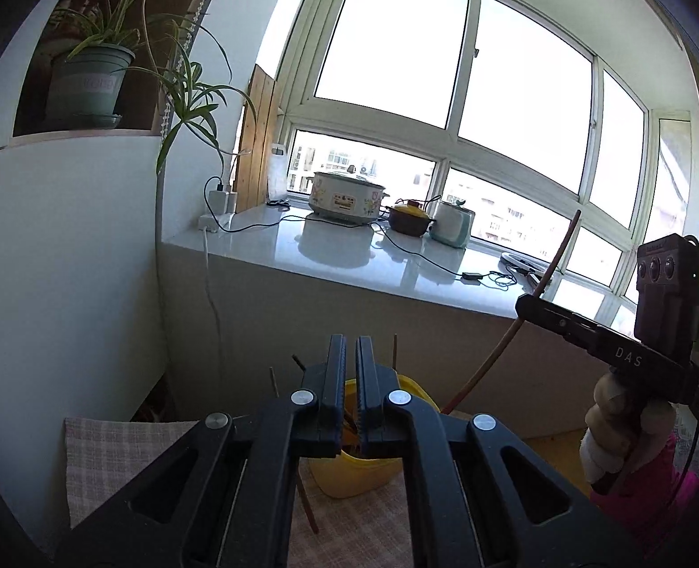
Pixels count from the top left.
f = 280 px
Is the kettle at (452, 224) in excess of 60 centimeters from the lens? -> Yes
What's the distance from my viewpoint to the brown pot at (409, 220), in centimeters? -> 95.6 centimeters
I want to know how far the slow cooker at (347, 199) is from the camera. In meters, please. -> 0.843 meters
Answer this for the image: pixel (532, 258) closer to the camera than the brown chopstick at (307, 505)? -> No
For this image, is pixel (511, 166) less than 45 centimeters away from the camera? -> No
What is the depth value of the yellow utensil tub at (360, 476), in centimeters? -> 23.5 centimeters
